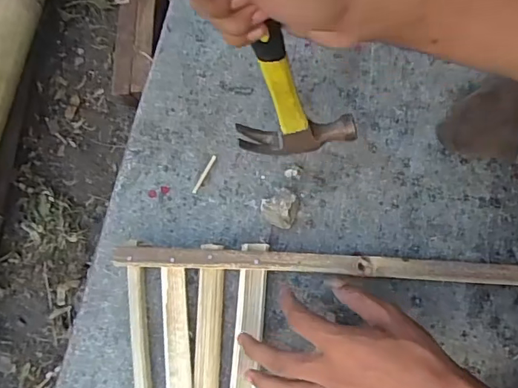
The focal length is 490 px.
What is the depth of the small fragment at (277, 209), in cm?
46.1
